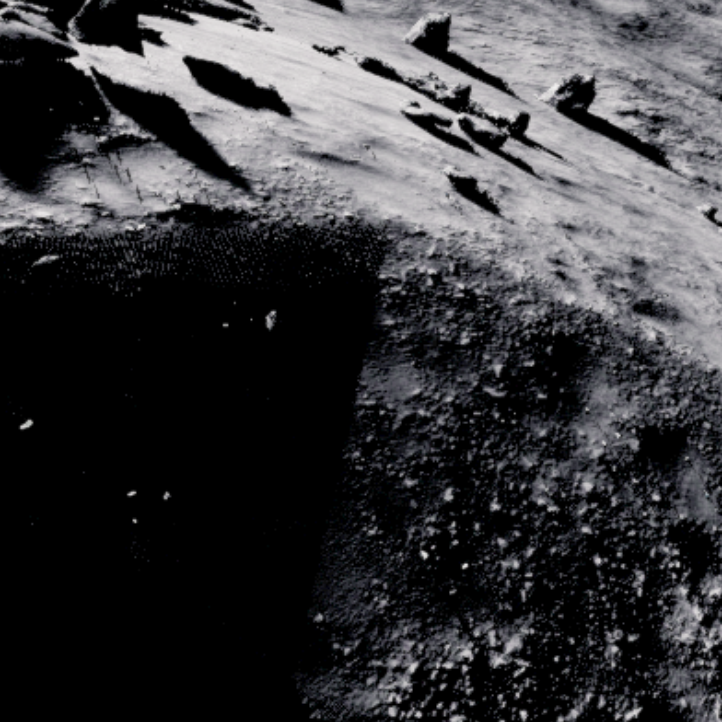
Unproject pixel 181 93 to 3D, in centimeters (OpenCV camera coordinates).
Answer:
(-193, -289, 595)

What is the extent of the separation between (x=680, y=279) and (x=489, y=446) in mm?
6317

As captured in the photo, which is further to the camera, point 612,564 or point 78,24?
point 78,24

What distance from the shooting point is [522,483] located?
428cm

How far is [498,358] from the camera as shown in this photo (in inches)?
194

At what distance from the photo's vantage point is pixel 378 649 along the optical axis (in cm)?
323

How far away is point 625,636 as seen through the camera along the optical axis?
3870 millimetres

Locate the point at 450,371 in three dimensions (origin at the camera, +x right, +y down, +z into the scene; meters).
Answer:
(0.68, 0.05, 4.61)

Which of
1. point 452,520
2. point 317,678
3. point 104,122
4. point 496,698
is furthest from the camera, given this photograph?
point 104,122

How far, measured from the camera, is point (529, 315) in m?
5.45

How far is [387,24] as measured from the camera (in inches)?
1378

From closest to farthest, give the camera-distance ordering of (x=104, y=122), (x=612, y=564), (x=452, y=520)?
(x=452, y=520) < (x=612, y=564) < (x=104, y=122)

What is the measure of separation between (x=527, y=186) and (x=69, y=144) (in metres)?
7.53

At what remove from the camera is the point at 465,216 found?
21.3ft

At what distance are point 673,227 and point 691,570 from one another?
11.1m

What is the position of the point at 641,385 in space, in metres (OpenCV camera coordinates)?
(2.55, 0.19, 5.55)

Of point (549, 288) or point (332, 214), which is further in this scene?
point (549, 288)

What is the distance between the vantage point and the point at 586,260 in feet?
24.1

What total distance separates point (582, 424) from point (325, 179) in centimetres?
315

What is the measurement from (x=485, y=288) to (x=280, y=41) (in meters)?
12.7

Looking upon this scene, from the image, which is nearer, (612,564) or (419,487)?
(419,487)

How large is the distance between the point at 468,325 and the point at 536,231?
303 centimetres

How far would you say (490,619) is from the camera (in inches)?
141
